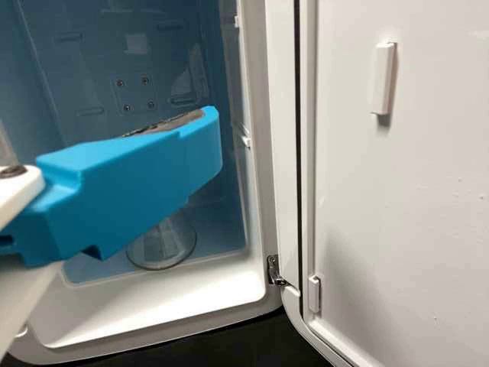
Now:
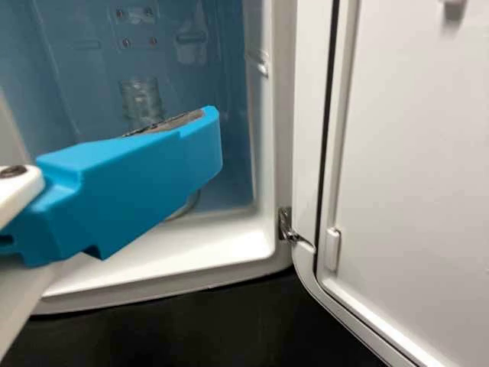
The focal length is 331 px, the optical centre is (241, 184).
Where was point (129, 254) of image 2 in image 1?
[132, 303]
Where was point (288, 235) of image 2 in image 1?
[276, 280]
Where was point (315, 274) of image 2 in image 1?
[302, 316]
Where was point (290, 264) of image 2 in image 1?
[280, 305]
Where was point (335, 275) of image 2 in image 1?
[319, 317]
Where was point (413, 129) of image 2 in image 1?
[366, 197]
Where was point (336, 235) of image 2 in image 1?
[316, 282]
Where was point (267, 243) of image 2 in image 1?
[260, 285]
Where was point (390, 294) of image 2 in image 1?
[365, 334]
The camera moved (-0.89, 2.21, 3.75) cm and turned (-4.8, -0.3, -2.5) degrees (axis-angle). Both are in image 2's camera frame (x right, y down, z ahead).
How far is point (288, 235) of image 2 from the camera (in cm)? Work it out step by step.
In image 1: (276, 280)
Lens distortion: small
With the camera's turn undone = (276, 280) rotated by (4.8, 0.3, 2.5) degrees = (273, 252)
Disparity in y = 252 - 235 = 17 px
Pixels from centre = 252 - 184 = 68 px
Depth = (focal length · move down - pixels from centre · move ahead) / disparity = (331 · 2.21 - 68 · 3.75) / 17 = (731.51 - 255) / 17 = 476.51 / 17 = 28.0 cm
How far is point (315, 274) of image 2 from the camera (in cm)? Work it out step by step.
In image 1: (302, 316)
Lens distortion: small
With the camera's turn undone = (302, 316) rotated by (4.8, 0.3, 2.5) degrees = (297, 287)
Disparity in x = 297 - 315 = -18 px
Pixels from centre = 297 - 241 = 56 px
Depth = (focal length · move right - pixels from centre · move ahead) / disparity = (331 · (-0.89) - 56 · 3.75) / (-18) = (-294.59 - 210) / (-18) = -504.59 / (-18) = 28.0 cm
